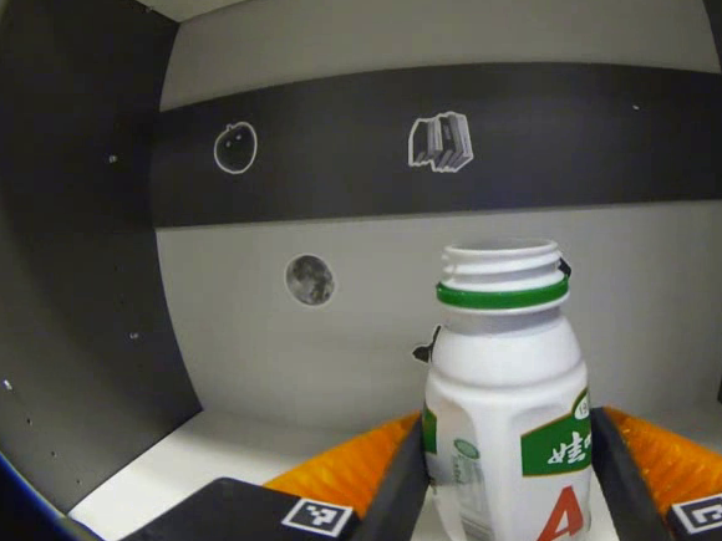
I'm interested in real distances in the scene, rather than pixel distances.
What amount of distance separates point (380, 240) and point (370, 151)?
7.2cm

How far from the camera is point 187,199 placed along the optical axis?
0.318 metres

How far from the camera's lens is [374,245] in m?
0.284

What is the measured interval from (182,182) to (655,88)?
0.393m

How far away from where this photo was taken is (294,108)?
0.278m

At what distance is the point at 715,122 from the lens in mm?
193

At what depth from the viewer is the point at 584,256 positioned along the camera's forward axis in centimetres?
24.7

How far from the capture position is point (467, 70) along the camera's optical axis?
0.788 ft

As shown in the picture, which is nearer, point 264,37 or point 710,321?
point 710,321

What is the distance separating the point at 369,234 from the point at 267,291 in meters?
0.101

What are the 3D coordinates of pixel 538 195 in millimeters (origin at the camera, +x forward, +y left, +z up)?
(244, -118, 57)

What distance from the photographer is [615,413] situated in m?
0.117

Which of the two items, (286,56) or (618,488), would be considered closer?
(618,488)

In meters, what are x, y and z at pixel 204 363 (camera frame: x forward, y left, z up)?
(0.351, 0.155, -0.099)

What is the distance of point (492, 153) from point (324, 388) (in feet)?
0.807

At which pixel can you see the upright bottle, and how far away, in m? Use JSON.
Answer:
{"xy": [508, 422], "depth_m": 0.095}

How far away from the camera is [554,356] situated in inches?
3.79
